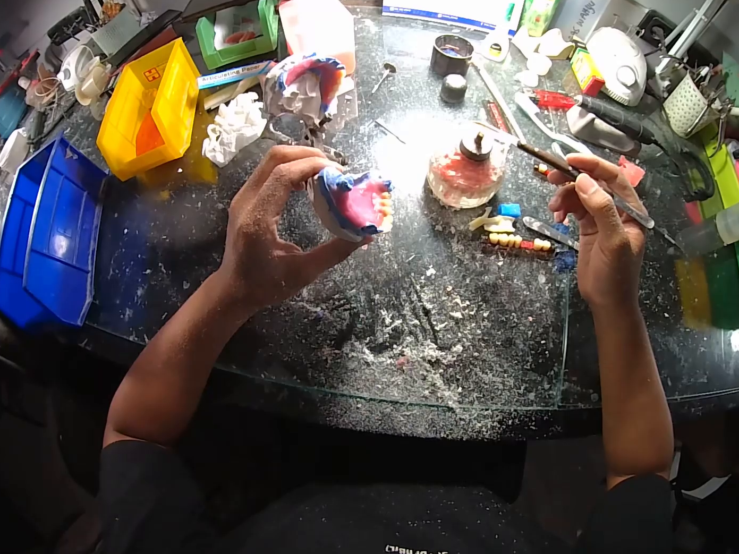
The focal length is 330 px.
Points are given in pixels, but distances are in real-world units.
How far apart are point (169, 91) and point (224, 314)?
11.15 inches

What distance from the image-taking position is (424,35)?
0.38 meters

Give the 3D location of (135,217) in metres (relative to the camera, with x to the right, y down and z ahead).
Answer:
(-0.291, -0.074, 0.324)

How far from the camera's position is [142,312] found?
11.79 inches

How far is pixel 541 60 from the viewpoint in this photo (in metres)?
0.35

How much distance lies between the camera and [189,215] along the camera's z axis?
1.051 ft

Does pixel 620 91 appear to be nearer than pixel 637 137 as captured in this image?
No

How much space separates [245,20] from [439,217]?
1.483ft

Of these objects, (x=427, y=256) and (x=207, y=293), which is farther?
(x=427, y=256)

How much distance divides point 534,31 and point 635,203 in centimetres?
39.2

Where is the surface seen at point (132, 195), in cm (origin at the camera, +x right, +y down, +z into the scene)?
(-31.0, -10.5, 33.2)

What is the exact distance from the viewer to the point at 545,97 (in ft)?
1.11

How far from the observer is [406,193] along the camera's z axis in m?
0.32

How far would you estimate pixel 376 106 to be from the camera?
348 millimetres

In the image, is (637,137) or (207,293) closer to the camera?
(207,293)

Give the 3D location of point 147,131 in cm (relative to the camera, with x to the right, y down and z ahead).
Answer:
(-28.9, -18.6, 31.9)

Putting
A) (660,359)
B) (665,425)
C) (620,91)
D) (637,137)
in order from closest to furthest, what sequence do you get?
(665,425) < (660,359) < (637,137) < (620,91)

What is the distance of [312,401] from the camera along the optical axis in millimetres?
283

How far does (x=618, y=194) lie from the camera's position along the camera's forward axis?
0.637 ft

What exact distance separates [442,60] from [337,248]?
28.4 centimetres

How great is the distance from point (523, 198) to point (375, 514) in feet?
1.17

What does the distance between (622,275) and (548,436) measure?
179 mm

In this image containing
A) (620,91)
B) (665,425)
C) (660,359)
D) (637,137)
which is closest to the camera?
(665,425)
